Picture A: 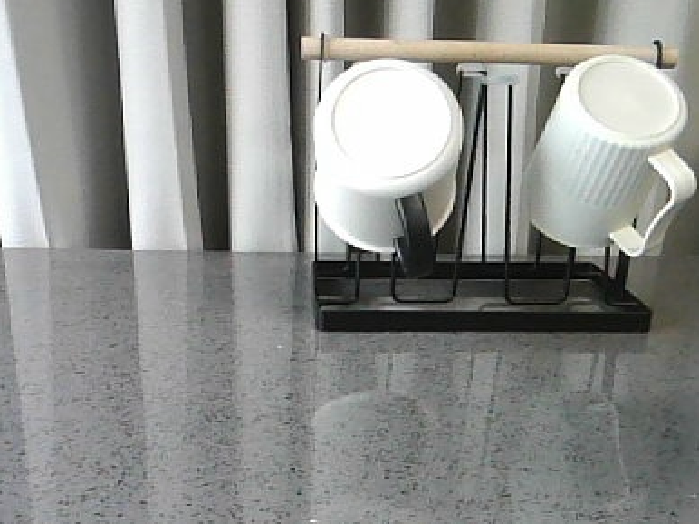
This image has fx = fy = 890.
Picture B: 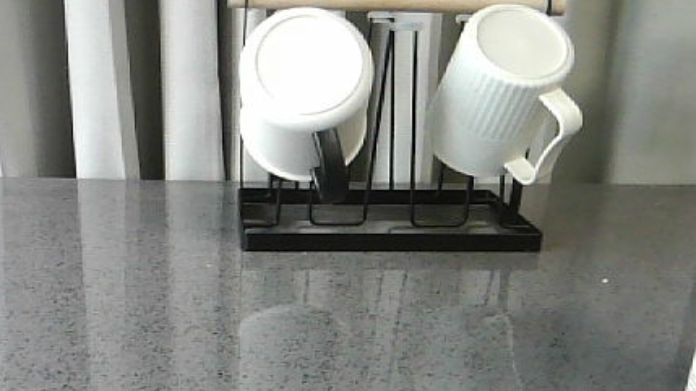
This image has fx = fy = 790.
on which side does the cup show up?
right

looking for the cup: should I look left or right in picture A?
right

